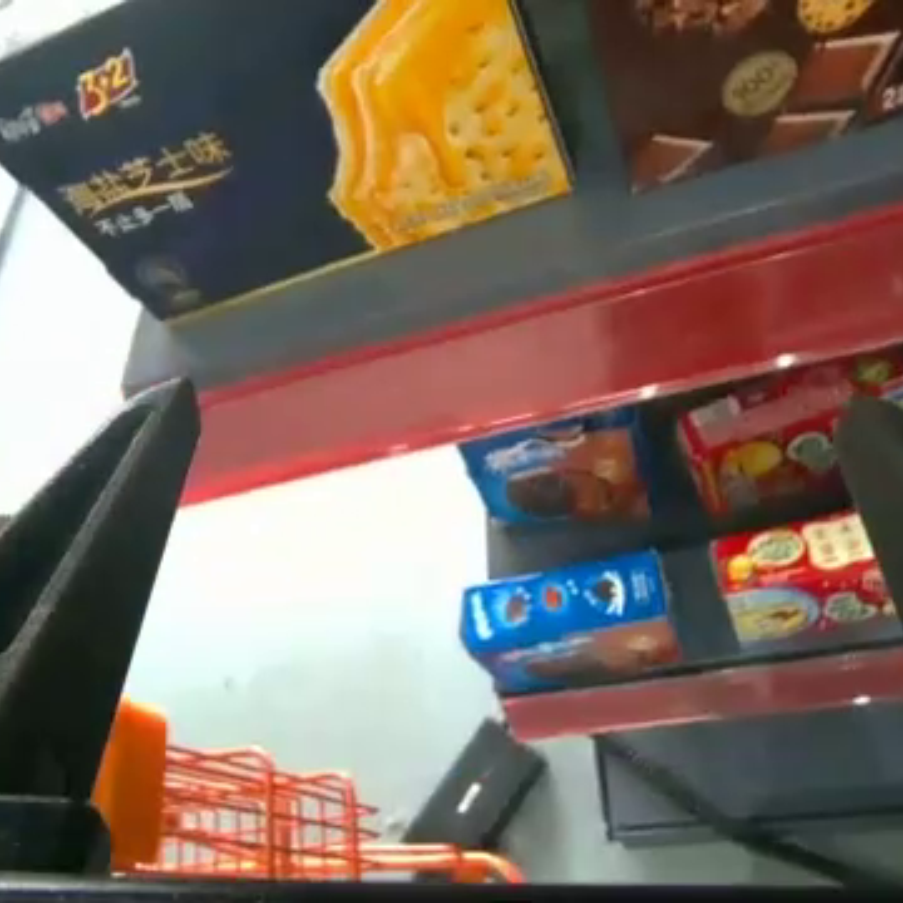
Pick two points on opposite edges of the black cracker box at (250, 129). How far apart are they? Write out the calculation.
Actual span ≈ 16.0 cm
Edge pixels: (35, 194), (523, 48)
Span in the image = √((523 - 35)² + (194 - 48)²) = 509 px
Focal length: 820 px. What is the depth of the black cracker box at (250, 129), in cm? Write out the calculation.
Distance = focal length × actual span / span in the image = 820 × 16.0 / 509 = 25.8 cm
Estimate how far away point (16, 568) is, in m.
0.090
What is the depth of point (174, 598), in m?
1.540
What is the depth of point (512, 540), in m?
0.699
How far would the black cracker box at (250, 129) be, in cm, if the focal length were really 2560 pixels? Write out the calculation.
Distance = focal length × actual span / span in the image = 2560 × 16.0 / 509 = 80.5 cm
